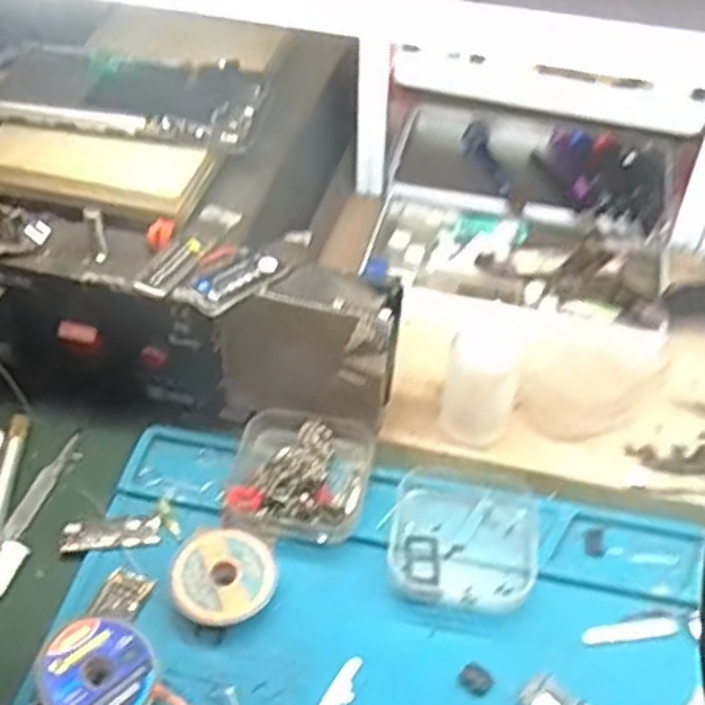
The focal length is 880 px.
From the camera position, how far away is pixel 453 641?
1.206 ft

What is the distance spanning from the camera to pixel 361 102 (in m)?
0.532

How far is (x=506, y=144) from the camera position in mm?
618

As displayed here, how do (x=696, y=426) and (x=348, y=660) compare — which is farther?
(x=696, y=426)

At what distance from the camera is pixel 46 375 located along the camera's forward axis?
1.458 feet

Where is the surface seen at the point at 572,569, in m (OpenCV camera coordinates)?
(0.098, 0.097, 0.392)

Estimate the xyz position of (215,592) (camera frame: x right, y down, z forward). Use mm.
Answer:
(-58, 102, 371)

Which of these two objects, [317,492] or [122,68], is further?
[122,68]

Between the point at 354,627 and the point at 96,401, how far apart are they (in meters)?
0.176

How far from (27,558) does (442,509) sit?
18.8 cm

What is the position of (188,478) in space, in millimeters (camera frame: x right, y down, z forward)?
(-79, 61, 426)

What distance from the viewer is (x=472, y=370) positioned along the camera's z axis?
414mm

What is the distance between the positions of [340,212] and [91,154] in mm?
170

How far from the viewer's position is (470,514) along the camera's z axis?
406 mm

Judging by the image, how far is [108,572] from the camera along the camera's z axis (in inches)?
15.26

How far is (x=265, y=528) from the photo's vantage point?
0.399 m

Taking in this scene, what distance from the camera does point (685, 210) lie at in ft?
1.744

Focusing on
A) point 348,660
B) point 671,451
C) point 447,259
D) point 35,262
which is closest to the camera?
point 348,660

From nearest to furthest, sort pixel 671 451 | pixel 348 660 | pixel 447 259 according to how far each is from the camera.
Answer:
pixel 348 660 → pixel 671 451 → pixel 447 259

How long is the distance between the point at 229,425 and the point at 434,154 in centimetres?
28.7

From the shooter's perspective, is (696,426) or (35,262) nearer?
(35,262)

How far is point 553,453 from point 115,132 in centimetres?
27.1

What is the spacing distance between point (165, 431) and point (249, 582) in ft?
0.322
